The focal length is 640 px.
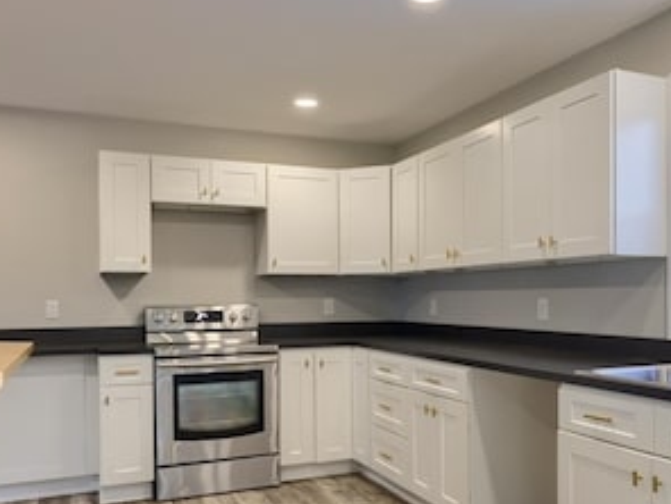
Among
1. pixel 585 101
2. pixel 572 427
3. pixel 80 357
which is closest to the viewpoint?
pixel 572 427

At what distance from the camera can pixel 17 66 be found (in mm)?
3519

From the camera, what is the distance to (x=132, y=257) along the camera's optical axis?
164 inches

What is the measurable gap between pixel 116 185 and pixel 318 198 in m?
1.32

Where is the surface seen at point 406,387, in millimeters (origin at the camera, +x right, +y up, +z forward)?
(403, -755, 3479)

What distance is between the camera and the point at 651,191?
2647 mm

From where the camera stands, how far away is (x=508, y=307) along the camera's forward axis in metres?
3.70

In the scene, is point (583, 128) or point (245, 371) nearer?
point (583, 128)

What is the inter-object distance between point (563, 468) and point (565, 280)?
119 centimetres

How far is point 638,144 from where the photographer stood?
263cm

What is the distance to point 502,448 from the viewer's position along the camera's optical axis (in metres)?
2.97

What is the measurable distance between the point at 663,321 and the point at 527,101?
5.04 feet

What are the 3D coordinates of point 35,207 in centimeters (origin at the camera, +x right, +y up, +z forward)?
(-189, 26, 423)

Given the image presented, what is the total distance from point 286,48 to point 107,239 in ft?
5.65

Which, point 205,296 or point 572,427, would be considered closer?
point 572,427

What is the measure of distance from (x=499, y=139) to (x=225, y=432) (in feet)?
7.66

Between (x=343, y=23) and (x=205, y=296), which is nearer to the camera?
(x=343, y=23)

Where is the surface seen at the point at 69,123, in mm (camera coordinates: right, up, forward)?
(-1714, 812, 4351)

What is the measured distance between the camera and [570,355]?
297cm

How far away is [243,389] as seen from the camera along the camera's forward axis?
13.0ft

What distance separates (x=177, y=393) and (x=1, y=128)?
201 centimetres

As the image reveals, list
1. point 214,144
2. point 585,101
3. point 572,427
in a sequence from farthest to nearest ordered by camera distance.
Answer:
1. point 214,144
2. point 585,101
3. point 572,427

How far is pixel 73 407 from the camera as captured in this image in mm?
3874
